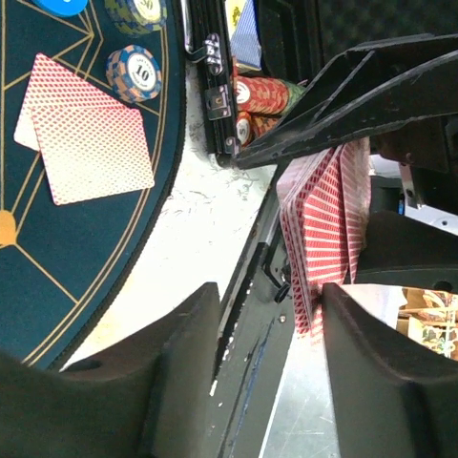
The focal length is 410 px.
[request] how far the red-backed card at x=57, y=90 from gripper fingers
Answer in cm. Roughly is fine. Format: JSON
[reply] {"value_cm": 22}
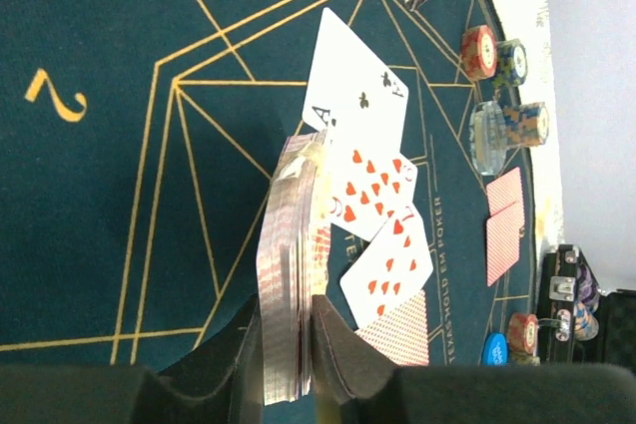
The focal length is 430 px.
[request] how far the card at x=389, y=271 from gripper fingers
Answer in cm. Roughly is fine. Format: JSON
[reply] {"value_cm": 13}
